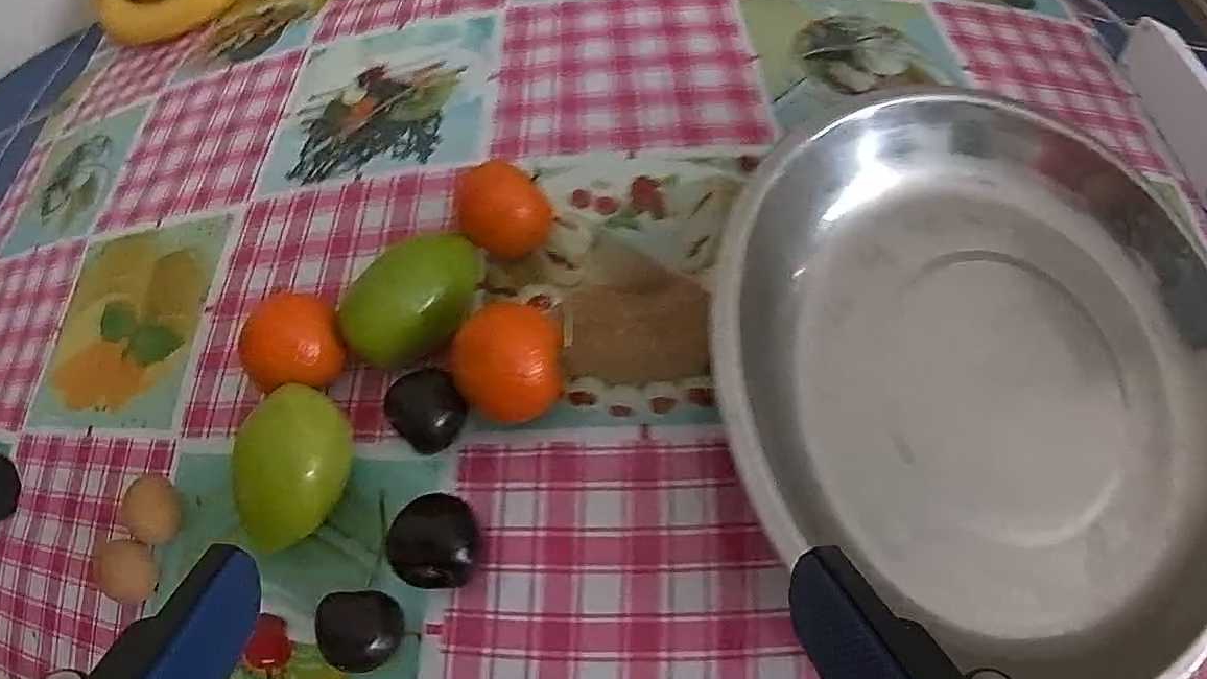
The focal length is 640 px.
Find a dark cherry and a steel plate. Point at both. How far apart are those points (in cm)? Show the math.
Dark cherry: pixel (432, 544), depth ≈ 17.4 cm
Steel plate: pixel (984, 374), depth ≈ 18.0 cm
Difference across the image ≈ 19.2 cm
Depth difference = 18.0 − 17.4 = 0.6 cm
Distance = √(difference across the image² + depth difference²) = √(19.2² + 0.6²) = 19.2 cm
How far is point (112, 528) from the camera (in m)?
0.222
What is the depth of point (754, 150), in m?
0.238
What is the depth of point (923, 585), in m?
0.157
